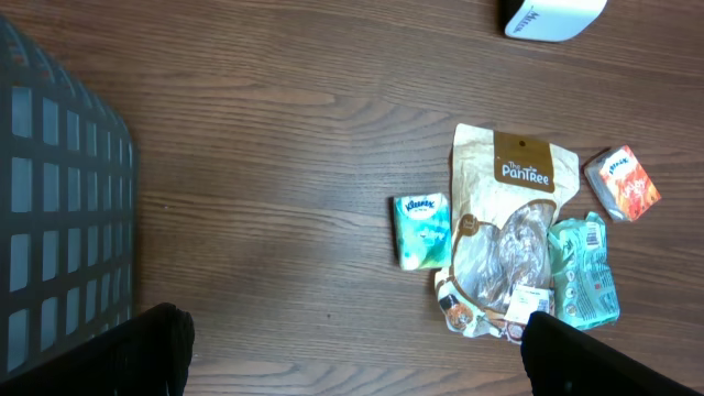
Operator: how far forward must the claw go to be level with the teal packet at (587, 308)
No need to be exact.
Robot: Estimated 22 centimetres.
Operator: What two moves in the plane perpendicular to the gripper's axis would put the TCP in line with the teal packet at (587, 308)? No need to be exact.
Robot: Move the gripper 26 centimetres to the right and 21 centimetres down.
